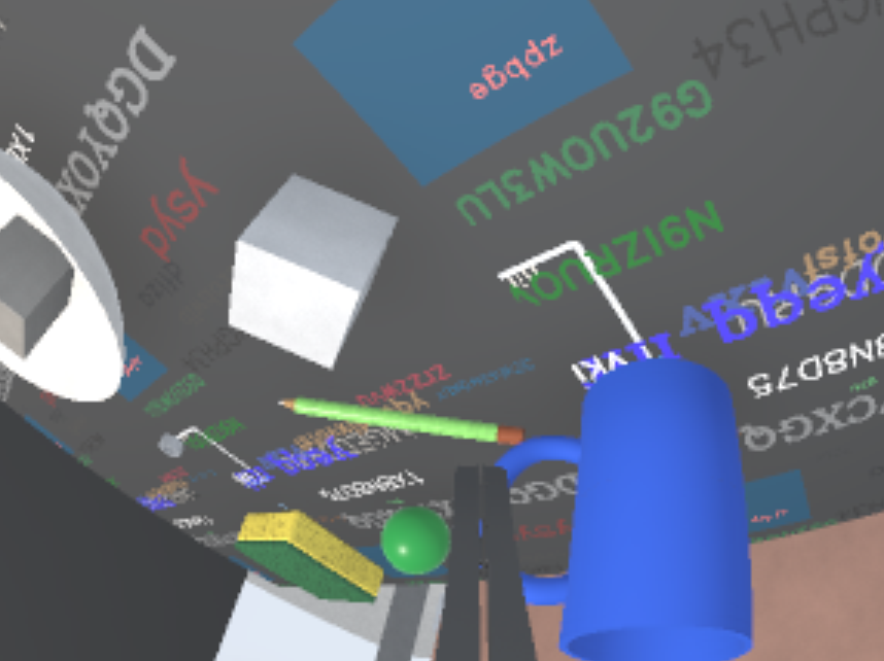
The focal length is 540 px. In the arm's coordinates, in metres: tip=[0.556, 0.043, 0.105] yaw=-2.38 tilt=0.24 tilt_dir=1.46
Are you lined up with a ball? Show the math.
Ball: at (415, 538)
Where the gripper would land: (516, 284)
Error right in the image ≈ -0.033 m
Error up in the image ≈ -0.170 m
Image right, in the arm's axes = (cos(yaw), sin(yaw)) = (cos(-2.38), sin(-2.38)) = (-0.724, -0.690)
Image up, in the arm's axes = (-sin(yaw), cos(yaw)) = (0.690, -0.724)
Move = error right * image right + error up * image up = -0.033 * (-0.724, -0.690) + (-0.170) * (0.690, -0.724) = (-0.093, 0.146) m
Target = tip + move = (0.556, 0.043) + (-0.093, 0.146) = (0.463, 0.189) m
Length of the move = sqrt((-0.093)^2 + 0.146^2) = 0.173 m
Lined up (within 0.02 m)? 0.173 >= 0.02, so no
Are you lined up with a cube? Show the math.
Cube: at (307, 270)
Where the gripper would land: (516, 284)
Error right in the image ≈ -0.057 m
Error up in the image ≈ 0.027 m
Image right, in the arm's axes = (cos(yaw), sin(yaw)) = (cos(-2.38), sin(-2.38)) = (-0.724, -0.690)
Image up, in the arm's axes = (-sin(yaw), cos(yaw)) = (0.690, -0.724)
Move = error right * image right + error up * image up = -0.057 * (-0.724, -0.690) + 0.027 * (0.690, -0.724) = (0.060, 0.020) m
Target = tip + move = (0.556, 0.043) + (0.060, 0.020) = (0.616, 0.063) m
Length of the move = sqrt(0.060^2 + 0.020^2) = 0.063 m
Lined up (within 0.02 m)? 0.063 >= 0.02, so no
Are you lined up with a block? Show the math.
Block: at (17, 285)
Where the gripper would land: (516, 284)
Error right in the image ≈ -0.219 m
Error up in the image ≈ -0.002 m
Image right, in the arm's axes = (cos(yaw), sin(yaw)) = (cos(-2.38), sin(-2.38)) = (-0.724, -0.690)
Image up, in the arm's axes = (-sin(yaw), cos(yaw)) = (0.690, -0.724)
Move = error right * image right + error up * image up = -0.219 * (-0.724, -0.690) + (-0.002) * (0.690, -0.724) = (0.157, 0.153) m
Target = tip + move = (0.556, 0.043) + (0.157, 0.153) = (0.713, 0.196) m
Length of the move = sqrt(0.157^2 + 0.153^2) = 0.219 m
Lined up (within 0.02 m)? 0.219 >= 0.02, so no
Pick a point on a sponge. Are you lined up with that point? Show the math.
Sponge: at (313, 554)
Where the gripper would land: (516, 284)
Error right in the image ≈ -0.116 m
Error up in the image ≈ -0.260 m
Image right, in the arm's axes = (cos(yaw), sin(yaw)) = (cos(-2.38), sin(-2.38)) = (-0.724, -0.690)
Image up, in the arm's axes = (-sin(yaw), cos(yaw)) = (0.690, -0.724)
Move = error right * image right + error up * image up = -0.116 * (-0.724, -0.690) + (-0.260) * (0.690, -0.724) = (-0.095, 0.268) m
Target = tip + move = (0.556, 0.043) + (-0.095, 0.268) = (0.461, 0.311) m
Length of the move = sqrt((-0.095)^2 + 0.268^2) = 0.284 m
Lined up (within 0.02 m)? 0.284 >= 0.02, so no
